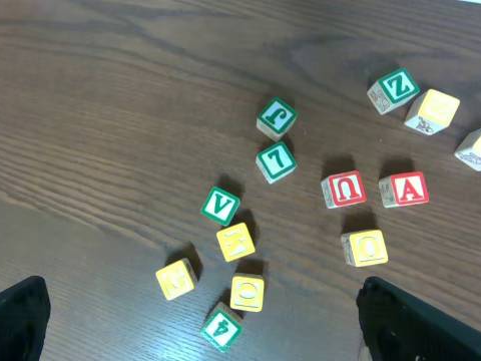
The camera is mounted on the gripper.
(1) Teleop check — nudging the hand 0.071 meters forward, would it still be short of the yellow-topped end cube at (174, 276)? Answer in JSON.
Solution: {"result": true}
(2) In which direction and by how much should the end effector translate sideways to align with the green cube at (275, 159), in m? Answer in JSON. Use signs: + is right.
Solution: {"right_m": 0.074}
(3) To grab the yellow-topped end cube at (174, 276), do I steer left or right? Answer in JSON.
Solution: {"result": "left"}
